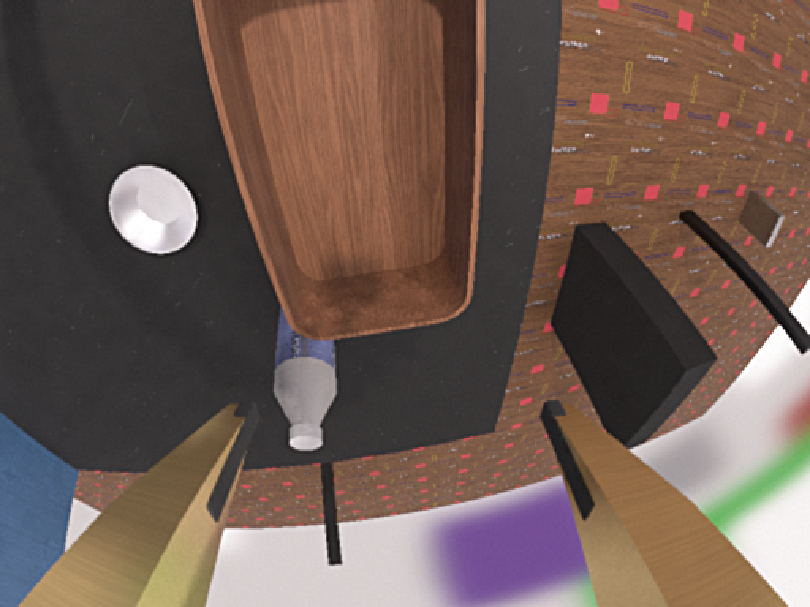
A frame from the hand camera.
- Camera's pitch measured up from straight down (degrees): 45
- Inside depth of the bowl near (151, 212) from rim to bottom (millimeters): 22
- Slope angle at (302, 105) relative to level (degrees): 0
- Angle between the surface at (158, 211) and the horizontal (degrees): 0
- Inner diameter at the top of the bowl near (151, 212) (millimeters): 94
